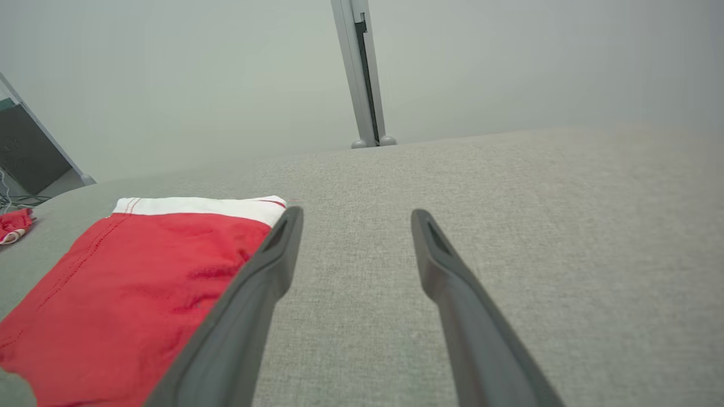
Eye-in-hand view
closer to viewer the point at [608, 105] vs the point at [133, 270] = The point at [133, 270]
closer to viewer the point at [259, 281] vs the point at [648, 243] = The point at [259, 281]
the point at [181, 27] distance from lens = 58 centimetres
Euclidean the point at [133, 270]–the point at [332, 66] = 53 centimetres
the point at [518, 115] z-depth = 58 centimetres
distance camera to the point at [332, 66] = 58 centimetres
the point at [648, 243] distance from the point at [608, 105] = 53 centimetres
